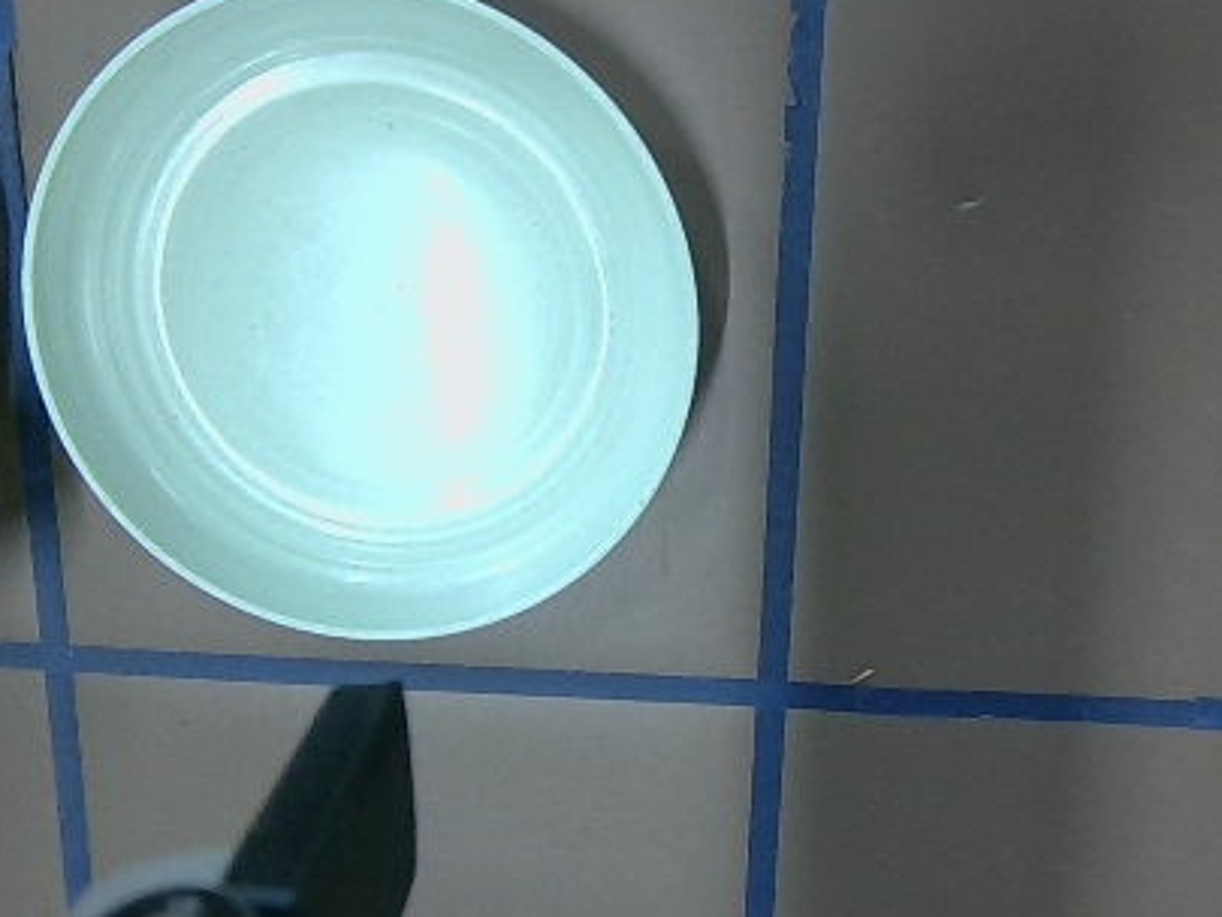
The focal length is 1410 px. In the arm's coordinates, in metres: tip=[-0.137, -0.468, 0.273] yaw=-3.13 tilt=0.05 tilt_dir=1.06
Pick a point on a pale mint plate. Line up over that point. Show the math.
Pale mint plate: at (360, 303)
Spot straight below the gripper: (810, 274)
Offset right in the image ≈ -0.135 m
Offset up in the image ≈ -0.005 m
Image right, in the arm's axes = (cos(yaw), sin(yaw)) = (cos(-3.13), sin(-3.13)) = (-1.000, -0.012)
Image up, in the arm's axes = (-sin(yaw), cos(yaw)) = (0.012, -1.000)
Move = offset right × image right + offset up × image up = -0.135 × (-1.000, -0.012) + (-0.005) × (0.012, -1.000) = (0.135, 0.007) m
Target = tip + move = (-0.137, -0.468) + (0.135, 0.007) = (-0.002, -0.461) m
Length of the move = √(0.135² + 0.007²) = 0.135 m
Lined up already (within 0.02 m)? 0.135 ≥ 0.02, so no
